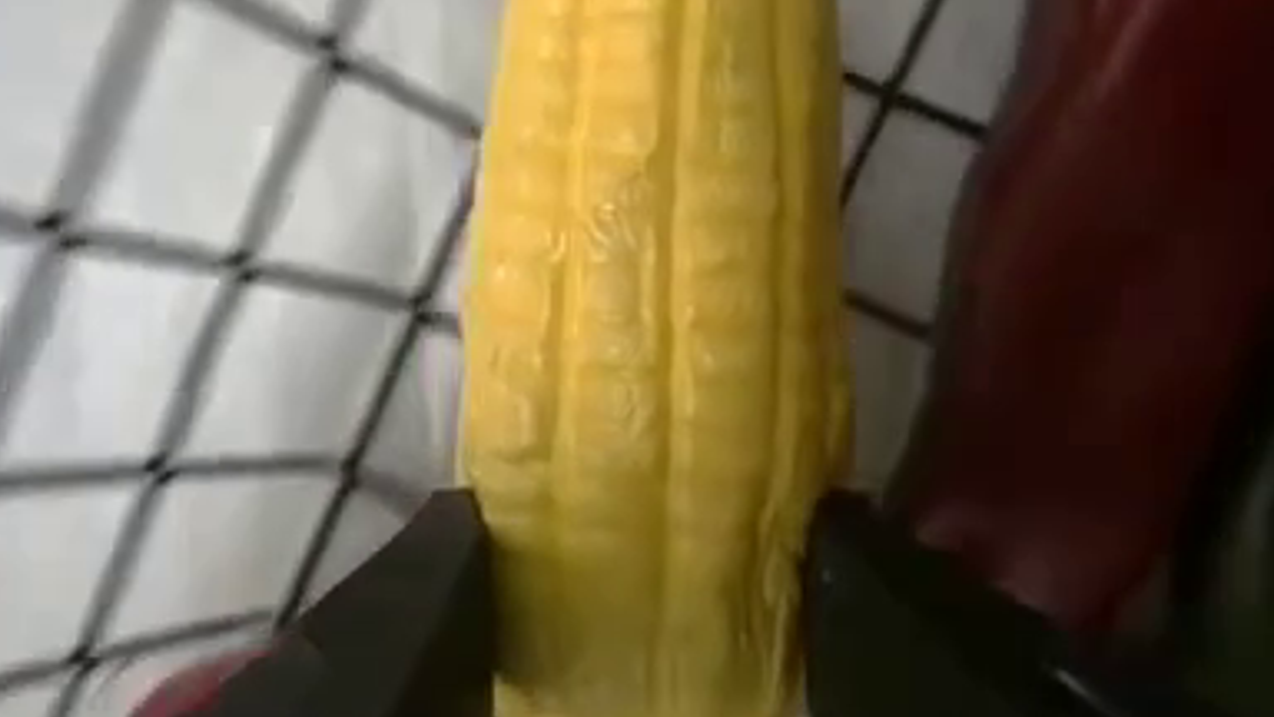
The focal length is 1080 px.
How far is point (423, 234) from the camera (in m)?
0.16
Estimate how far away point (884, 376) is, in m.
0.14
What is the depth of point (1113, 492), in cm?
11.2
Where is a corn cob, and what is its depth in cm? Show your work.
Position in the image: (661, 253)
Edge pixels: (469, 262), (837, 262)
Size in pixels = 837 - 469 = 368 px
Real size ≈ 3.4 cm
Distance from the camera = focal length × real size / size in pixels = 1080 × 3.4 / 368 = 10.0 cm
